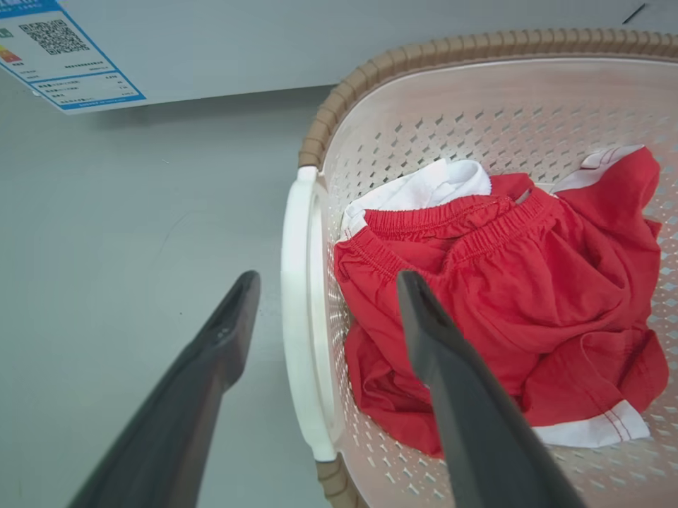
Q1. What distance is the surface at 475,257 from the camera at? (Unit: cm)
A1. 23.6

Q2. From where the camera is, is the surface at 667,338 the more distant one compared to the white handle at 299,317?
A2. yes

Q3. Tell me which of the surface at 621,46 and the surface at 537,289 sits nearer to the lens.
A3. surface at 621,46

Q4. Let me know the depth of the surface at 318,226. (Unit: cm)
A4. 13.3

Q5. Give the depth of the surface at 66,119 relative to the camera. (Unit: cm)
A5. 30.6

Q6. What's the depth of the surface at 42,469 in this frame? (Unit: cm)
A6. 25.6

